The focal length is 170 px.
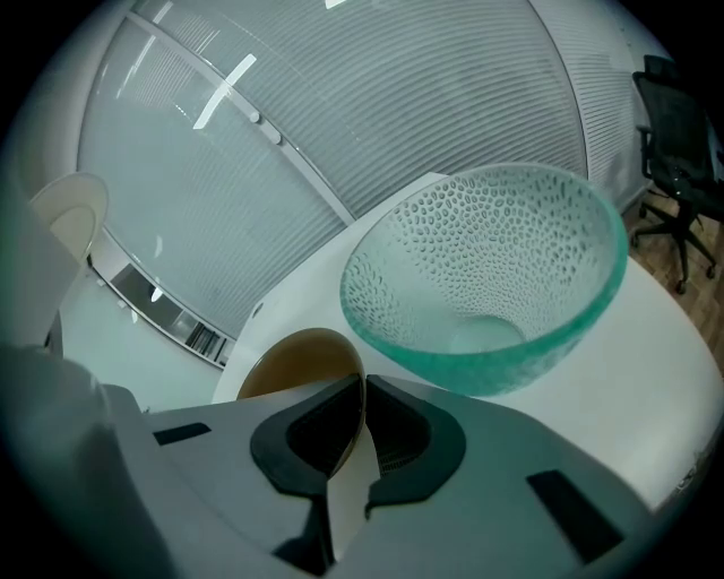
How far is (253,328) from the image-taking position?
0.469 metres

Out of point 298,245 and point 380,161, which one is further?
point 298,245

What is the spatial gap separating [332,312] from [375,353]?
11.2cm

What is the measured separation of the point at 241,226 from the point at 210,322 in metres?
0.752

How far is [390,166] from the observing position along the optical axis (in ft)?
1.474

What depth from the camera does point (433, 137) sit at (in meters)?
0.385

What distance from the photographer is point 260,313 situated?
1.690 feet

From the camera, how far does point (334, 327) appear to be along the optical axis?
0.738 ft

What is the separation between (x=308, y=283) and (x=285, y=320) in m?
0.102

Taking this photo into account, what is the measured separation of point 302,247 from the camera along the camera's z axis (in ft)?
2.024

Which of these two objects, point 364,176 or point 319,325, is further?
point 364,176

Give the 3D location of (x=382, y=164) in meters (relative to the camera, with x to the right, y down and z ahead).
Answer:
(0.061, -0.376, 0.445)

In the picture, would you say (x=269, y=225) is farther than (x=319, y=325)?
Yes

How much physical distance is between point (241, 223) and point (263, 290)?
12.68 inches

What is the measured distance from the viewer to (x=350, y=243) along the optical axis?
1.266 ft

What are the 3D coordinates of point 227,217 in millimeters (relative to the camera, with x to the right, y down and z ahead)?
(-502, -267, 511)

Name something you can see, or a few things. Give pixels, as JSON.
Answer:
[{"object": "office chair", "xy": [679, 114]}, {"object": "green glass bowl", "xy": [485, 271]}]

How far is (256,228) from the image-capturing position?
1.818ft
